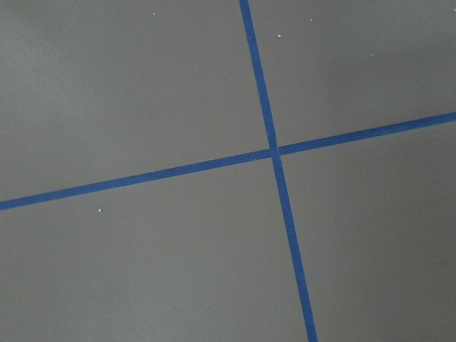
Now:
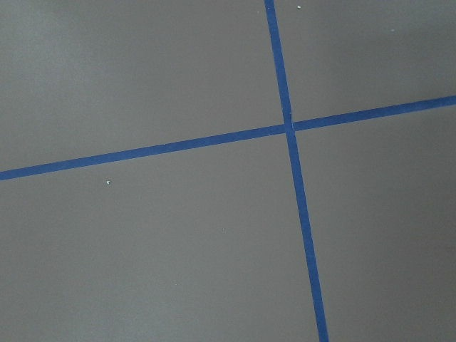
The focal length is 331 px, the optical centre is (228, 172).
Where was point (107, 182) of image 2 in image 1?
[99, 210]
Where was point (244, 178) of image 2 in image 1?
[232, 203]
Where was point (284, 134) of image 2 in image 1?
[270, 158]
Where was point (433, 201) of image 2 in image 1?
[419, 220]
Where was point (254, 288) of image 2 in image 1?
[246, 312]
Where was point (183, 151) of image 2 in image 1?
[172, 178]
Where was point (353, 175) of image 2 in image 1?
[338, 197]
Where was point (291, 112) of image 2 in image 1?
[275, 138]
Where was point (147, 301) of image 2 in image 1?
[141, 328]
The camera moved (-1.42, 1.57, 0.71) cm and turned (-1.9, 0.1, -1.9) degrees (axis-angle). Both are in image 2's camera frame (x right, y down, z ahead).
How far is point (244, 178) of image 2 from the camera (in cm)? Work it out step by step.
Match in image 1: (232, 203)
Lens distortion: small
Without the rotation = (232, 203) rotated by (1.9, -0.1, 1.9) degrees = (231, 192)
Disparity in y = 192 - 178 = 14 px
Pixels from centre = 192 - 172 = 20 px
Depth = (focal length · move down - pixels from centre · move ahead) / disparity = (331 · 1.57 - 20 · 0.71) / 14 = (519.67 - 14.2) / 14 = 505.47 / 14 = 36.1 cm
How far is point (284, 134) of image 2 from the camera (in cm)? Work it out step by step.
Match in image 1: (270, 158)
Lens distortion: small
Without the rotation = (270, 158) rotated by (1.9, -0.1, 1.9) degrees = (270, 148)
Disparity in x = 270 - 284 = -14 px
Pixels from centre = 270 - 228 = 42 px
Depth = (focal length · move right - pixels from centre · move ahead) / disparity = (331 · (-1.42) - 42 · 0.71) / (-14) = (-470.02 - 29.82) / (-14) = -499.84 / (-14) = 35.7 cm
